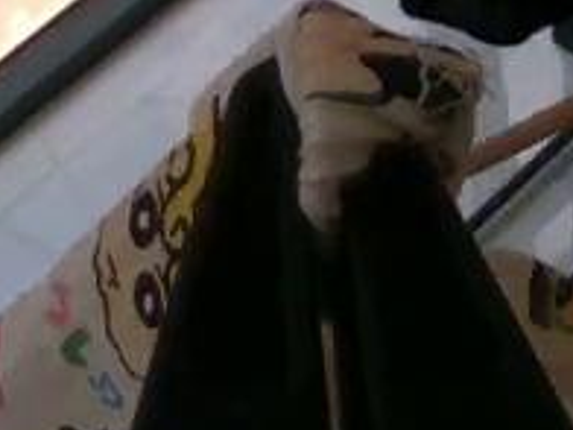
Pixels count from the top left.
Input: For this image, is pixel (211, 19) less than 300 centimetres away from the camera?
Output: yes
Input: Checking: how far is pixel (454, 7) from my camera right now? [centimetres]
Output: Approximately 93.8 centimetres.
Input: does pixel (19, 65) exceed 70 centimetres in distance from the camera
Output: yes
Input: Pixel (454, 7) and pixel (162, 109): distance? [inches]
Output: approx 23.8 inches
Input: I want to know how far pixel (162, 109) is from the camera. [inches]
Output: It's roughly 56.2 inches from the lens.
